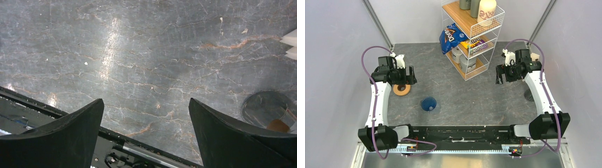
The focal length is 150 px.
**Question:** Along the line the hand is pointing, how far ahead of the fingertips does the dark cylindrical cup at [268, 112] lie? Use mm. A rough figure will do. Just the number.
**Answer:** 69

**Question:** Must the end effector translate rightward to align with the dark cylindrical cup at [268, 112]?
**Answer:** yes

